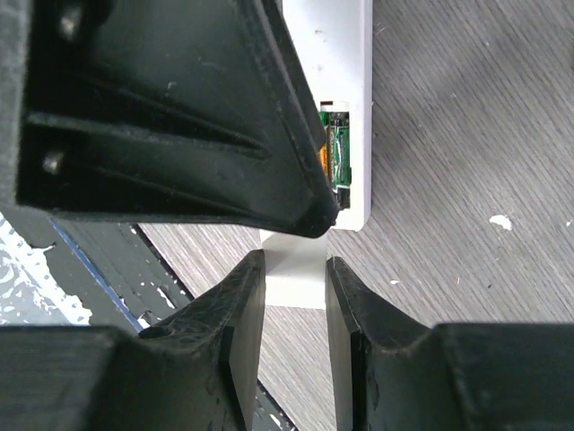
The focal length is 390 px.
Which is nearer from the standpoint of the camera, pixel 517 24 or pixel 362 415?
pixel 362 415

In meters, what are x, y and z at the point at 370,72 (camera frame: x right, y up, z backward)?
(0.038, 0.064, -0.173)

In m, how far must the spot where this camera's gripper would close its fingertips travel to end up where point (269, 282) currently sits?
0.01

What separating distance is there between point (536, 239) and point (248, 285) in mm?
145

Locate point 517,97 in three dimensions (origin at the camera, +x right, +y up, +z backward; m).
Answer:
(0.098, 0.050, -0.159)

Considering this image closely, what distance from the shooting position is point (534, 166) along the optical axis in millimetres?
165

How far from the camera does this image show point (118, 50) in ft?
0.25

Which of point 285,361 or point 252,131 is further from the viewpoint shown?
point 285,361

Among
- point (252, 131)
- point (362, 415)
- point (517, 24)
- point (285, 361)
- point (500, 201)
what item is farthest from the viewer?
point (285, 361)

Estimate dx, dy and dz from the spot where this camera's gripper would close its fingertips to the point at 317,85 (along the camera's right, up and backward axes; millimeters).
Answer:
(10, 74, -20)

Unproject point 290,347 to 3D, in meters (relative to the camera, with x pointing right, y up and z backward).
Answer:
(0.002, -0.087, -0.254)

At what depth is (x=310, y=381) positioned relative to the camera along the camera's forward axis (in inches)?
10.12

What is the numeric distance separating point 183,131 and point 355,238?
0.14 meters

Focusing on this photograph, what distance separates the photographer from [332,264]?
0.13 m

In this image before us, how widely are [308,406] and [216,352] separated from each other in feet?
0.76

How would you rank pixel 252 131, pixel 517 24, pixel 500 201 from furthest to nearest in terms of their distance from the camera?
pixel 500 201 → pixel 517 24 → pixel 252 131

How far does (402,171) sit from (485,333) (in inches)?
6.42

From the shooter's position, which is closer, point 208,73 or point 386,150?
point 208,73

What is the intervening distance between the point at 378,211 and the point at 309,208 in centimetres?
10.1

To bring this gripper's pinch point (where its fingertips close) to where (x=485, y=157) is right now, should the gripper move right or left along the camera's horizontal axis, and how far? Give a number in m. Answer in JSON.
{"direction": "right", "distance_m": 0.087}

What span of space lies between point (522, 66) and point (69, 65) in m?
0.16

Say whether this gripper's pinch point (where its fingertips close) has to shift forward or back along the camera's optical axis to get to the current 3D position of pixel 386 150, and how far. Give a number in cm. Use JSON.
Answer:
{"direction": "forward", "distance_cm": 3.8}

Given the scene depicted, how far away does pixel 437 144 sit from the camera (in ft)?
0.58

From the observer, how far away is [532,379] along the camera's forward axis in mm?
31

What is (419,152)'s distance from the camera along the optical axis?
7.16 inches

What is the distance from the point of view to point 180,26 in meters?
0.07

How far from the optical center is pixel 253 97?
8.3 cm
